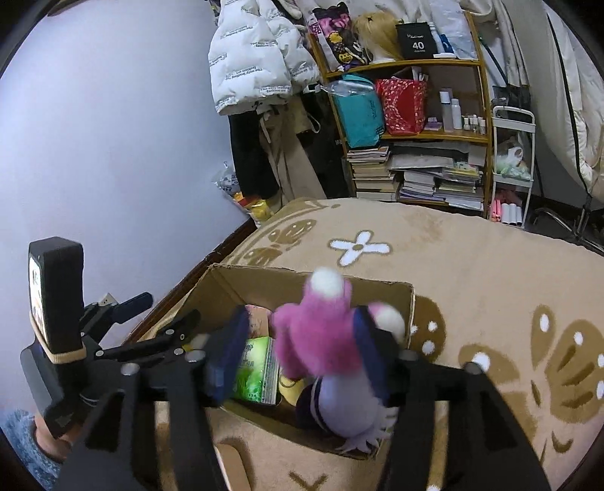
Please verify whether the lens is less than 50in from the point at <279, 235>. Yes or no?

Yes

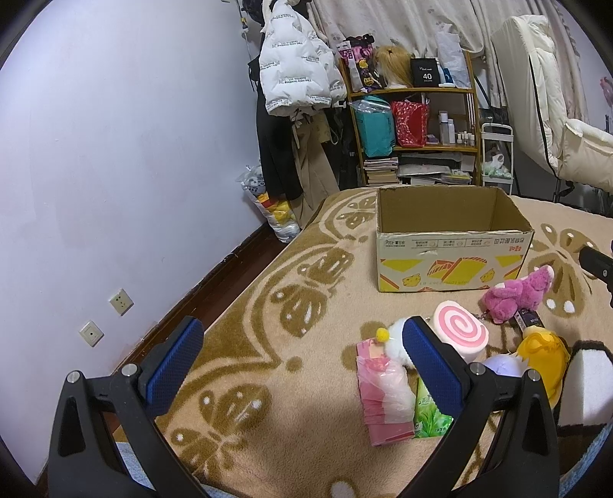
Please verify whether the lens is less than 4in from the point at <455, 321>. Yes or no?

No

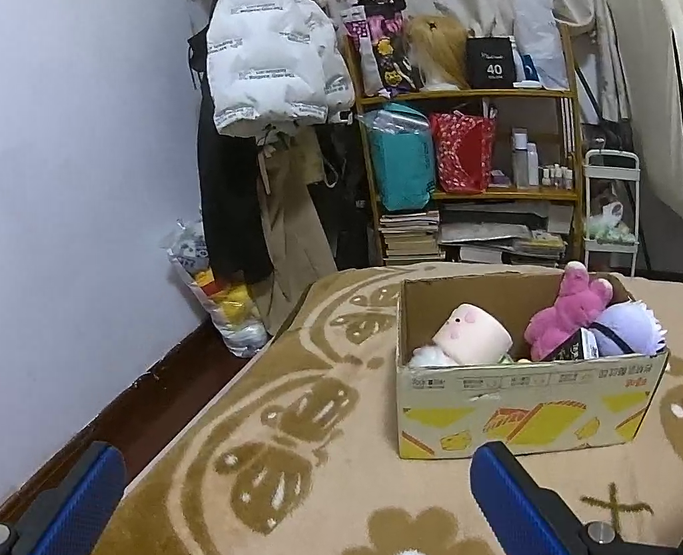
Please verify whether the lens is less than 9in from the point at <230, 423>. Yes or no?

No

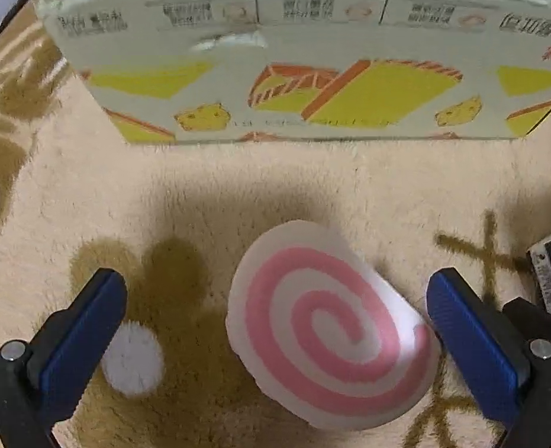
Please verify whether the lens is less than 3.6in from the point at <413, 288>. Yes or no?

No

